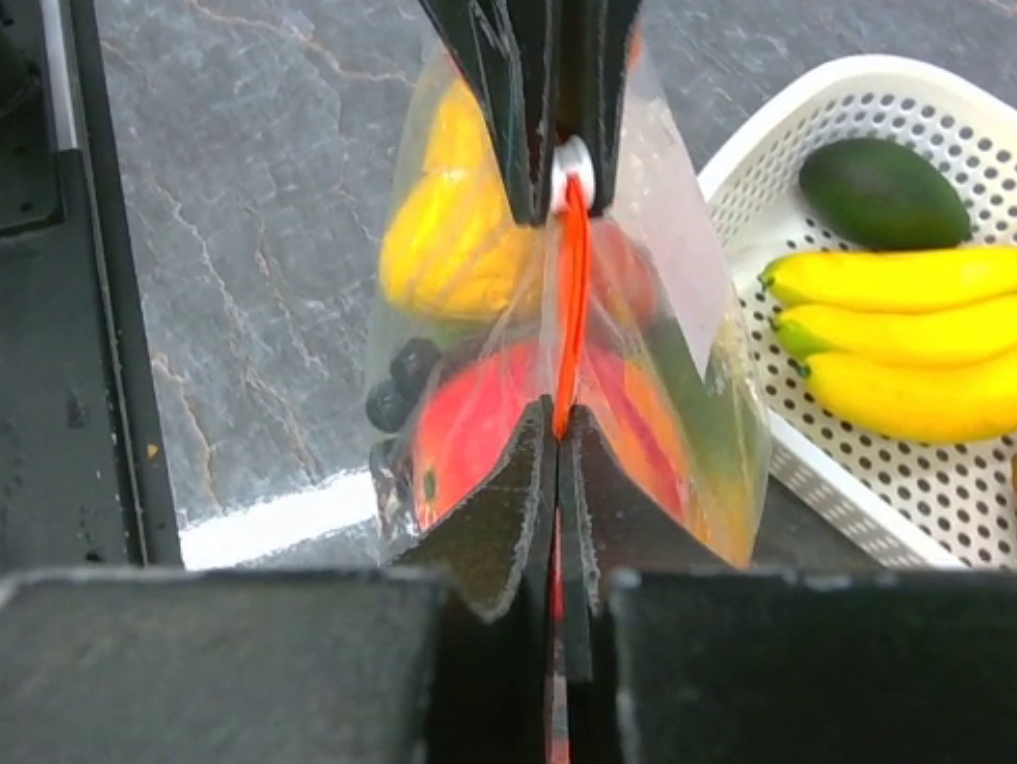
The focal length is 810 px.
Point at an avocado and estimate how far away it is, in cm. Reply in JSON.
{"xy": [887, 194], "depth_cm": 43.8}
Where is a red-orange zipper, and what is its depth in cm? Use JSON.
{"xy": [571, 302], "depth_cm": 15.9}
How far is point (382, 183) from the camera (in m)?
0.471
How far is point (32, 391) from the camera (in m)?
0.393
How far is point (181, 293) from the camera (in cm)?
42.7
